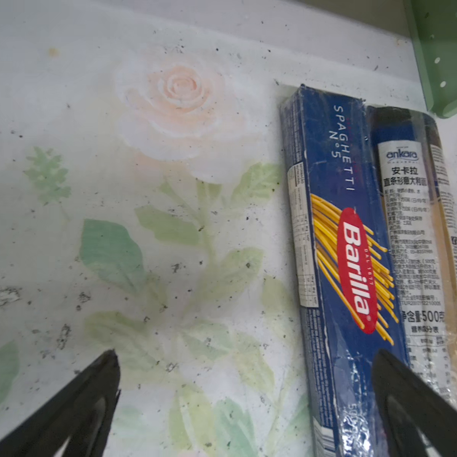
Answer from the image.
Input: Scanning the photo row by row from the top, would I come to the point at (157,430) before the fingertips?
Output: No.
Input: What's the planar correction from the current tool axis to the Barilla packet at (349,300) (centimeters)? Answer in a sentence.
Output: To line the gripper up with the Barilla packet at (349,300) in its own frame, it should move 6.9 centimeters to the right and 3.8 centimeters down.
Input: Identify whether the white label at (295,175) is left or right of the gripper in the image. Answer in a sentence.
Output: Measured against the claw, the white label at (295,175) lies right.
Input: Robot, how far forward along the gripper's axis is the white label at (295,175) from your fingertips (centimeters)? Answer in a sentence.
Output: The forward distance from the fingertips along the gripper's pointing direction to the white label at (295,175) is 12.6 centimeters.
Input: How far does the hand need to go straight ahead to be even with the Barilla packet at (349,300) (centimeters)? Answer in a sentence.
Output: Moving straight along its axis, the tool tip reaches the level of the Barilla packet at (349,300) after 7.3 centimeters.
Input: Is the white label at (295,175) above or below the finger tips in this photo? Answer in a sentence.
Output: The white label at (295,175) appears above the finger tips in the photo.
